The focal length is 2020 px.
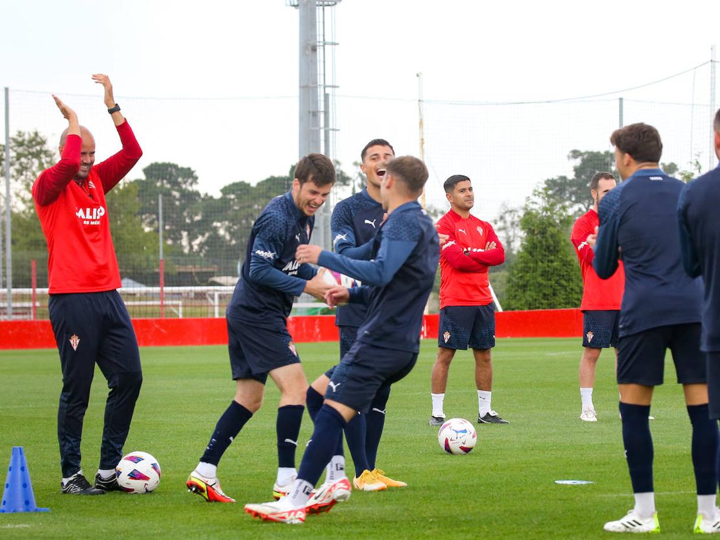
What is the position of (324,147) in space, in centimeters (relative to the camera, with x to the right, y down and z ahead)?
(-96, -329, 5431)

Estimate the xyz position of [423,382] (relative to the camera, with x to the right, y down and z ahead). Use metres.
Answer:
(0.93, 1.62, 29.25)

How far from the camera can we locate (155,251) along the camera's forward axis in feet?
184

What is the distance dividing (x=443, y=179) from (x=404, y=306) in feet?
139

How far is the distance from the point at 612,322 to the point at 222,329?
31.5m

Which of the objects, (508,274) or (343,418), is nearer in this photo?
(343,418)

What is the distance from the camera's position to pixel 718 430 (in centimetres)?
1141

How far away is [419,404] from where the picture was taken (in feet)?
76.8

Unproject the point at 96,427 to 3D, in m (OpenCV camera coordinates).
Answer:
(-2.60, 1.56, 19.99)

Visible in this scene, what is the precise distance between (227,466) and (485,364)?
19.0 feet

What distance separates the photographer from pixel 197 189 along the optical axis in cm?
5559

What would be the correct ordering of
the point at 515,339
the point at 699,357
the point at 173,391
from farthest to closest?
the point at 515,339 → the point at 173,391 → the point at 699,357

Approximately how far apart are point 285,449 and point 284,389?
1.19ft

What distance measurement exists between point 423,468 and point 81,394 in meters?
2.69

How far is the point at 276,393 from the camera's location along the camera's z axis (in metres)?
26.5

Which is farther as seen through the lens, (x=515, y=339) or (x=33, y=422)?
(x=515, y=339)

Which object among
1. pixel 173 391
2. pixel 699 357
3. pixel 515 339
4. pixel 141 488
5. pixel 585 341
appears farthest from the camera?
pixel 515 339

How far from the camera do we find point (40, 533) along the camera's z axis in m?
10.4

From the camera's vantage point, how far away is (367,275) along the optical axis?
1070cm

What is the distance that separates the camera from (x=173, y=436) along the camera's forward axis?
1834cm

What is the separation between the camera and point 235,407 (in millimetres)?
12739

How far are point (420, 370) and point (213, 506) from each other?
21.7 metres

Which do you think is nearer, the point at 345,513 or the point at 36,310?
the point at 345,513
